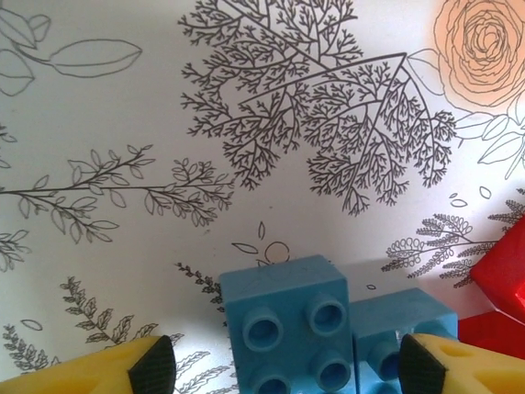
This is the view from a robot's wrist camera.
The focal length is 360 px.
- With a barrier placed midway between the red lego near [524, 275] and the blue brick near [287, 309], which side of it in the image, left or right, would the arm reach to grab the blue brick near [287, 309]?
[A] right
[B] left
- B
- If the red lego near [524, 275] were moved across to the opposite side of the gripper, which way would it go in the image, left or right?
[A] left
[B] right
- A
